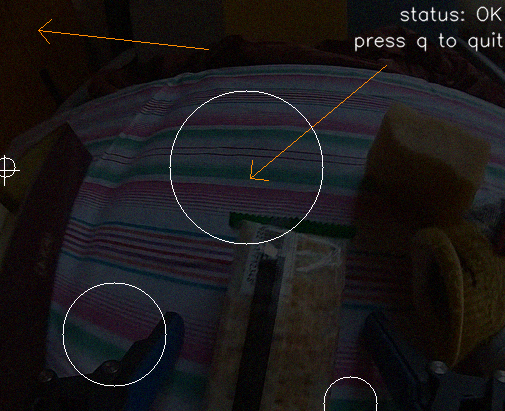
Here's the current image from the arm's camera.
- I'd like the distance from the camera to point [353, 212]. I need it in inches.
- 5.6 inches.
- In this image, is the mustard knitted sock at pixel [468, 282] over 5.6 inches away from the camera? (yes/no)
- No.
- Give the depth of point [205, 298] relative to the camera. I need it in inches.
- 4.8 inches.
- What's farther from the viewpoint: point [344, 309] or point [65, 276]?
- Point [65, 276].
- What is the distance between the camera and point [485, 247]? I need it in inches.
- 2.8 inches.
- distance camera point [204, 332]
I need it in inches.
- 4.4 inches.
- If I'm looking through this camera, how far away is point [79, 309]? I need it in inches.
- 5.0 inches.
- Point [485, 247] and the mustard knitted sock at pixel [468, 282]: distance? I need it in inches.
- 0.7 inches.
